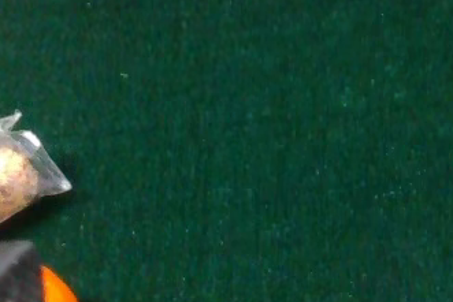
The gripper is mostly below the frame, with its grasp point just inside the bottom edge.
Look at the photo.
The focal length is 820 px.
What forward distance along the gripper's axis separates the fingertips from the packet? Tell me briefly.
About 278 mm.
